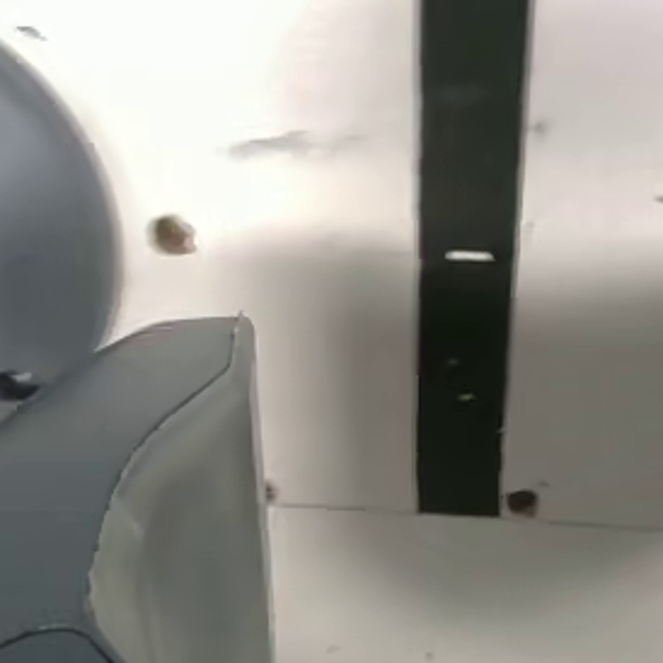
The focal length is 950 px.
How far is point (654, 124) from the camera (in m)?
0.173
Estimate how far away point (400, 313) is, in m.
0.203
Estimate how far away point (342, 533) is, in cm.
24.2
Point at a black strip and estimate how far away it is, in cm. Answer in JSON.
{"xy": [473, 173], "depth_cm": 18.4}
